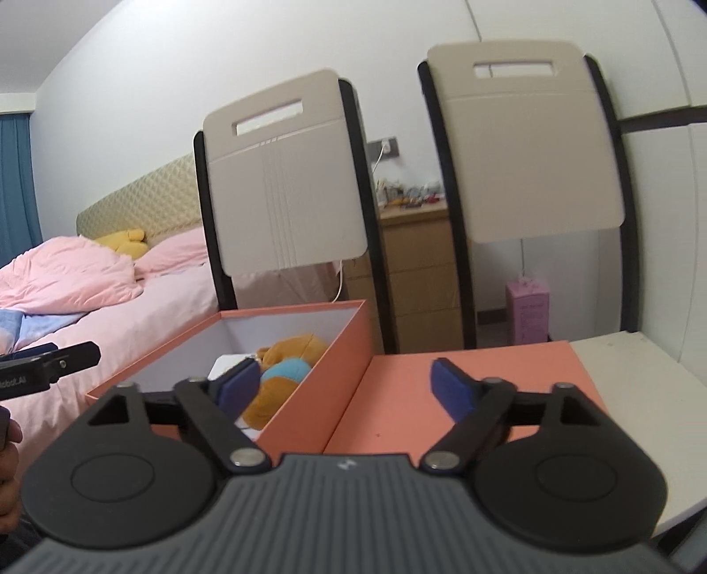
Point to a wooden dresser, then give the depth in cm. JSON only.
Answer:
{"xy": [416, 273], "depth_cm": 97.8}

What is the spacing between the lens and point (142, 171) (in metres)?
1.56

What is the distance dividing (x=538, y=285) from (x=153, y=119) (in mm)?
2057

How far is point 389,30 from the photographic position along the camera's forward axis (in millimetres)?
1106

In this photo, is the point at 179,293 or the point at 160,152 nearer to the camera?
the point at 179,293

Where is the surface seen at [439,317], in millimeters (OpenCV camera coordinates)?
(301, 100, 1008)

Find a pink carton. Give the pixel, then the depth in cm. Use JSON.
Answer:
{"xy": [528, 311], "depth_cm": 102.0}

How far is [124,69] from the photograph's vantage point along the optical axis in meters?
1.42

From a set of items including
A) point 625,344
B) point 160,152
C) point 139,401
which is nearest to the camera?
point 139,401

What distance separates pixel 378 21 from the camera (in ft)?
3.61

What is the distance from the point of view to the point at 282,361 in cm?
45.1

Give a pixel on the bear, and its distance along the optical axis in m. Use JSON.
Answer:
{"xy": [283, 367], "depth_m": 0.416}

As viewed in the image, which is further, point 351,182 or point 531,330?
point 531,330

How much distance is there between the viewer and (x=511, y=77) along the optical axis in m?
0.40

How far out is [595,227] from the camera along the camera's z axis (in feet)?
1.33

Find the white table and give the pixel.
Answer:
[641, 398]

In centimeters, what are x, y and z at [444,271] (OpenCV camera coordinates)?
(30.1, -4.1, 95.9)

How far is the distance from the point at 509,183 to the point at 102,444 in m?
0.52

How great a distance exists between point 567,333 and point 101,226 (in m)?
2.40

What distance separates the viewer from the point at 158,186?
4.781 feet

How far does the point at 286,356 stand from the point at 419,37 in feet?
4.53
